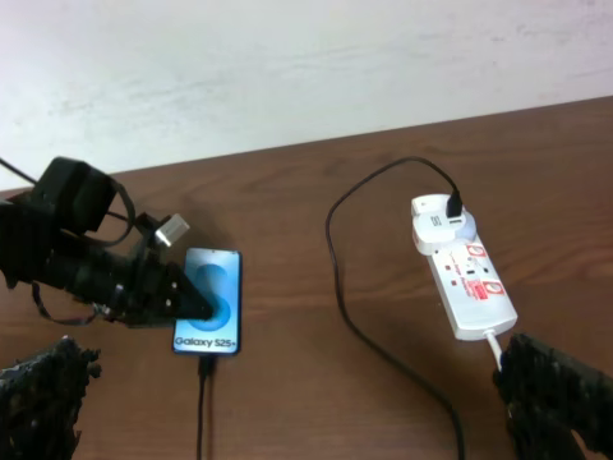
If the arm jogs its gripper a bit to the right in the camera image, does that move it away from or toward the white adapter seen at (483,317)?
Answer: toward
Looking through the camera, which side of the white adapter does the phone sit on, right or left?
Answer: left
